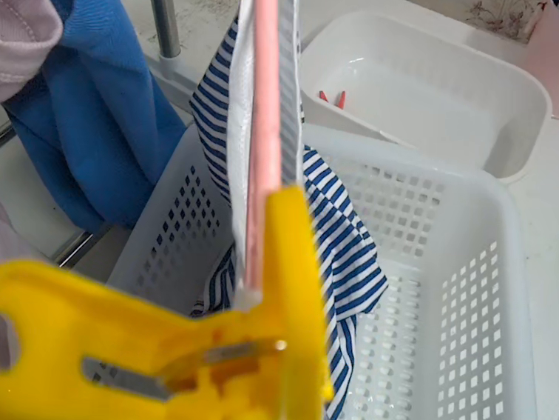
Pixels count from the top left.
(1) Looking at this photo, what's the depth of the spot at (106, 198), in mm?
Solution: 383 mm
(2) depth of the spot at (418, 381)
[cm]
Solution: 40.9 cm
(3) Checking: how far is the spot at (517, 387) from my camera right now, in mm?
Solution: 313 mm
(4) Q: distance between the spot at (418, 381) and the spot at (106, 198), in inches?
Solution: 10.7 in
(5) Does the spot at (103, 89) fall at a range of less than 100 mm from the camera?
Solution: No
